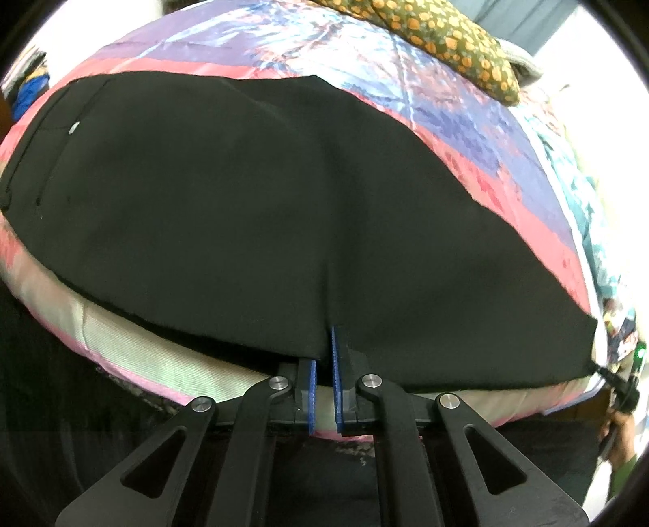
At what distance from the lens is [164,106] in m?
0.137

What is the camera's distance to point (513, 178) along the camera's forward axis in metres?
0.368

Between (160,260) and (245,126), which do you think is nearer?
(160,260)

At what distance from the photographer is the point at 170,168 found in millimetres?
128

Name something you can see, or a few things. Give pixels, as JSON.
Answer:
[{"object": "small button", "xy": [74, 128]}]

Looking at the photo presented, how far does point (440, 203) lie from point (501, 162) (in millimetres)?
348

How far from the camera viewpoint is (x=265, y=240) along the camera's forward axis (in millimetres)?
133

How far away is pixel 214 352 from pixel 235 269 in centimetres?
4.3

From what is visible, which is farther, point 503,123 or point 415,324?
point 503,123

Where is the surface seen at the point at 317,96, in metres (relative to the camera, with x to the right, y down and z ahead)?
(-0.004, -0.153, 0.185)

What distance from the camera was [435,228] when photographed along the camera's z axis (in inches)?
7.18

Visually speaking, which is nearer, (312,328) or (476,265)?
(312,328)

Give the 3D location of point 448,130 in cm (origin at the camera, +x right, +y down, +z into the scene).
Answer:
(20.5, -22.3, 32.2)

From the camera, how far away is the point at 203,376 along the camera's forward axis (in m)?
0.105

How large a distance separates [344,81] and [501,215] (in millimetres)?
285

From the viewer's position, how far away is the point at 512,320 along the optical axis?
187 mm

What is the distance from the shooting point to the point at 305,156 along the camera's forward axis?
0.526ft

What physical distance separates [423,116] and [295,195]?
302mm
